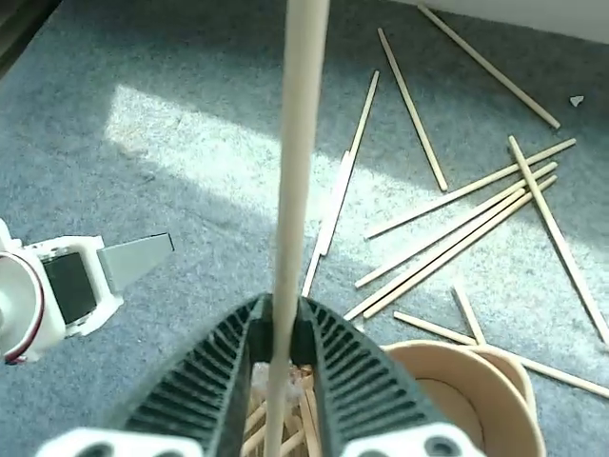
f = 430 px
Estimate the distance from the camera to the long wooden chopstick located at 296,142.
Estimated at 89 mm.
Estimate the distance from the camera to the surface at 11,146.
Estimated at 517 mm.
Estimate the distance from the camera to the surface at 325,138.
Estimated at 416 mm.
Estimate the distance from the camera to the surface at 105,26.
Estimated at 555 mm.
